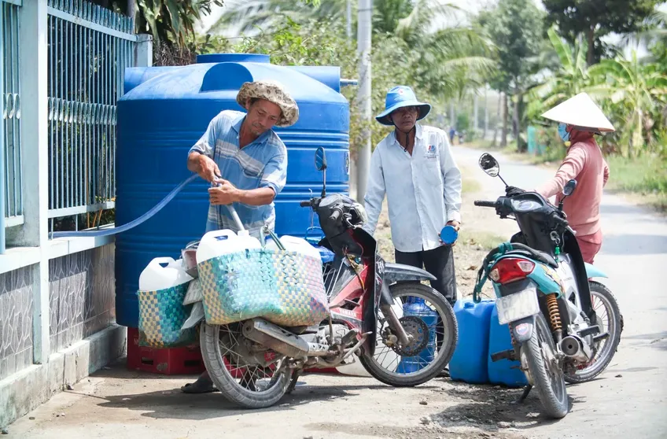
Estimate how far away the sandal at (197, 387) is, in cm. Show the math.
Edge pixels: (180, 389), (218, 389)
Physical size ≈ 22.5 cm
Apparent size = 218 - 180 = 38 px
Focal length ≈ 950 px
Distance from the camera = focal length * physical size / apparent size = 950 * 22.5 / 38 = 562.5 cm
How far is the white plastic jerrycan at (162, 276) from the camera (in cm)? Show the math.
Edge pixels: (138, 289), (192, 278)
Physical size ≈ 30.2 cm
Apparent size = sqrt((192 - 138)^2 + (289 - 278)^2) = 55 px
Distance from the camera = focal length * physical size / apparent size = 950 * 30.2 / 55 = 521.6 cm
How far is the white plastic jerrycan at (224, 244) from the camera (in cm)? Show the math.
Edge pixels: (196, 257), (259, 241)
Physical size ≈ 34.7 cm
Apparent size = sqrt((259 - 196)^2 + (257 - 241)^2) = 65 px
Distance from the camera = focal length * physical size / apparent size = 950 * 34.7 / 65 = 507.2 cm
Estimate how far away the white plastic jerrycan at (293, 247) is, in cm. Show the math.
Edge pixels: (265, 240), (319, 252)
Physical size ≈ 30.6 cm
Apparent size = sqrt((319 - 265)^2 + (252 - 240)^2) = 55 px
Distance from the camera = focal length * physical size / apparent size = 950 * 30.6 / 55 = 528.5 cm
